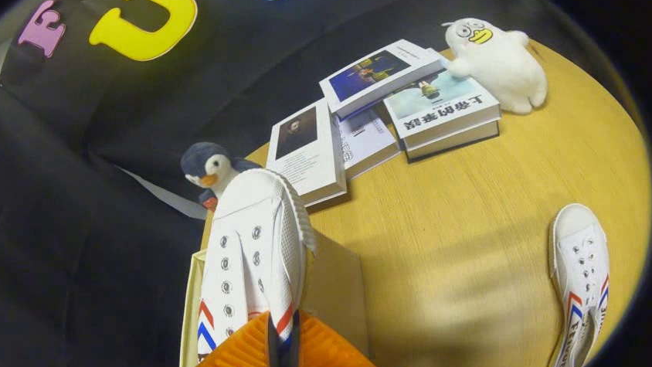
Tell me if the point at (309, 334) is nearer to the camera than 5.9in. Write 1 for yes and 0 for no. 1
If you stretched a string from the point at (178, 251) straight to the point at (309, 334), how long would it be, in inches? A rough figure will do. Leave out the unit. 41
Please report the distance between the lens and the wooden table at (462, 251). Report lengths in inches. A rough figure will do. Leave out the unit. 11
